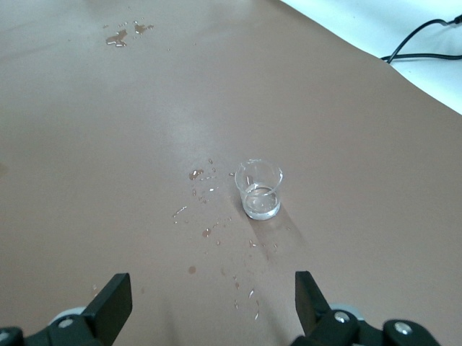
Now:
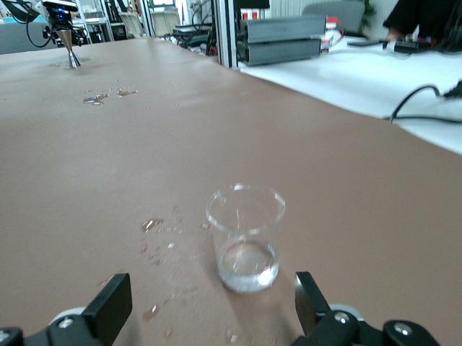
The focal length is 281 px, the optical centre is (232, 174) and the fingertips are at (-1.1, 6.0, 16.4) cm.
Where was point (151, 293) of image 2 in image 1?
[204, 221]
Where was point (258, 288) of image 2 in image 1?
[267, 217]
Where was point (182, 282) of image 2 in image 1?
[222, 214]
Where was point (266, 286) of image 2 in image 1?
[272, 217]
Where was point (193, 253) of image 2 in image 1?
[227, 194]
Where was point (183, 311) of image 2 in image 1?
[224, 231]
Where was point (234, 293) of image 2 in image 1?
[254, 219]
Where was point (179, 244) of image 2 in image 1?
[217, 188]
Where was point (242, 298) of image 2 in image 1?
[258, 222]
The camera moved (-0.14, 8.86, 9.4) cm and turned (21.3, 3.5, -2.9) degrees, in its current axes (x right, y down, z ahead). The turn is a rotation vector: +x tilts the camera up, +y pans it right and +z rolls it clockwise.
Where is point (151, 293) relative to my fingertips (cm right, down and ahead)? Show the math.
In image 1: (204, 221)
Lens distortion: small
With the camera's turn undone = (204, 221) rotated by (-21.3, -3.5, 2.9) degrees = (175, 340)
Parallax in y = 340 - 293 = 47 px
Pixels from centre = 340 - 174 = 166 px
Depth = (focal length × move down - pixels from centre × move ahead) / parallax = (281 × 8.86 - 166 × 9.4) / 47 = (2489.66 - 1560.4) / 47 = 929.26 / 47 = 19.8 cm
Right of the camera = (x - centre x) × depth / focal length = (151 - 232) × 19.8 / 281 = -5.7 cm
Down from the camera = (y - centre y) × depth / focal length = (293 - 174) × 19.8 / 281 = 8.4 cm
Offset = (right, down, depth) - fingertips = (-5.7, 8.4, 19.8) - (-1.1, 6.0, 16.4) = (-4.6, 2.4, 3.4) cm
Between the fingers? no
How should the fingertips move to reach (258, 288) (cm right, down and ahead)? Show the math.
In image 1: (267, 217)
Lens distortion: small
With the camera's turn undone = (267, 217) rotated by (-21.3, -3.5, 2.9) degrees = (248, 337)
Parallax in y = 337 - 288 = 49 px
Pixels from centre = 337 - 174 = 163 px
Depth = (focal length × move down - pixels from centre × move ahead) / parallax = (281 × 8.86 - 163 × 9.4) / 49 = (2489.66 - 1532.2) / 49 = 957.46 / 49 = 19.5 cm
Right of the camera = (x - centre x) × depth / focal length = (258 - 232) × 19.5 / 281 = 1.8 cm
Down from the camera = (y - centre y) × depth / focal length = (288 - 174) × 19.5 / 281 = 7.9 cm
Offset = (right, down, depth) - fingertips = (1.8, 7.9, 19.5) - (-1.1, 6.0, 16.4) = (2.9, 1.9, 3.1) cm
Between the fingers? no
